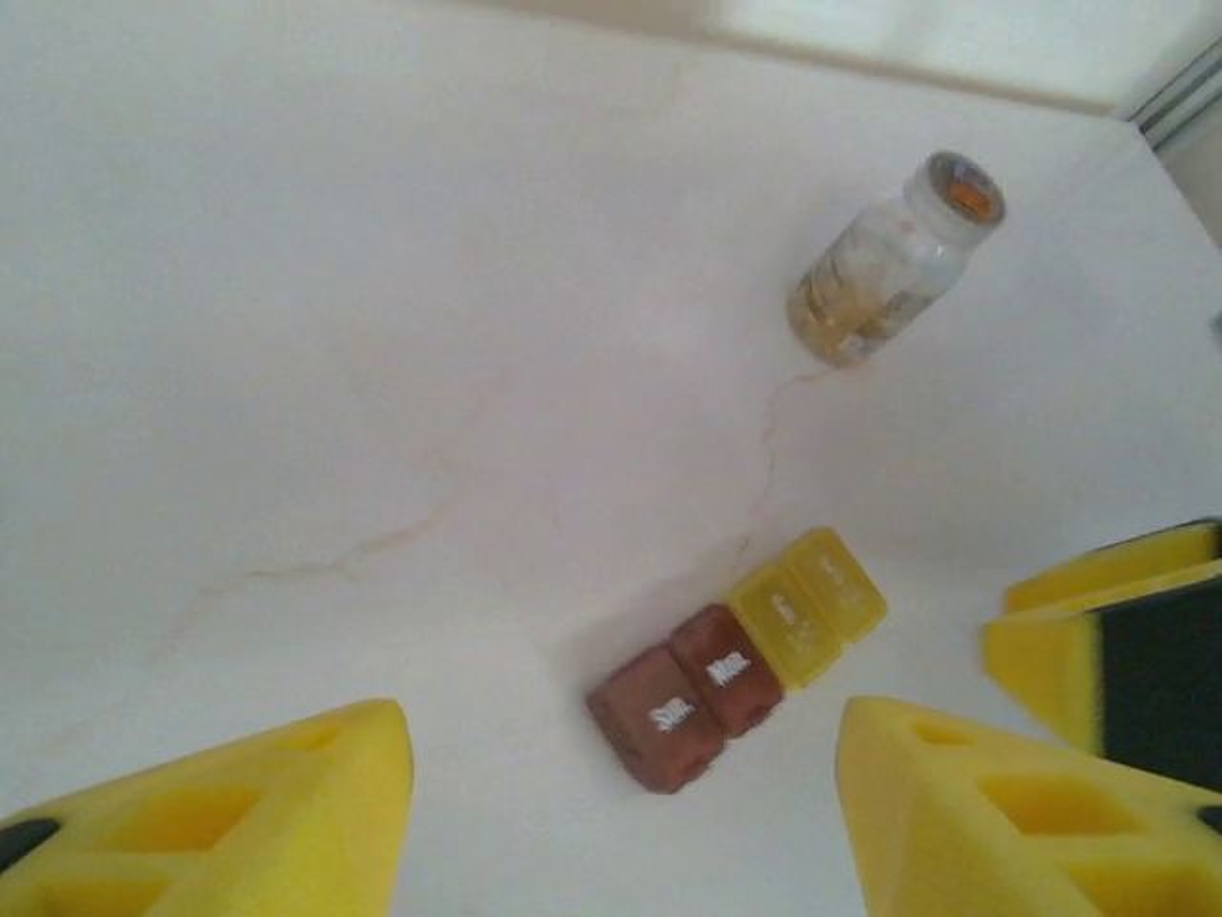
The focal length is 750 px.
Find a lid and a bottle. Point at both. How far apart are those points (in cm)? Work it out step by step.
Lid: at (951, 195), depth ≈ 29.0 cm
Bottle: at (902, 253), depth ≈ 30.9 cm
Gap across the image ≈ 2.1 cm
Depth gap = 30.9 - 29.0 = 1.9 cm
Distance = √(gap across the image² + depth gap²) = √(2.1² + 1.9²) = 2.8 cm
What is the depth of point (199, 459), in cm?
23.9
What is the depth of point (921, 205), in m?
0.295
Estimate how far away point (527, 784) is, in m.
0.232
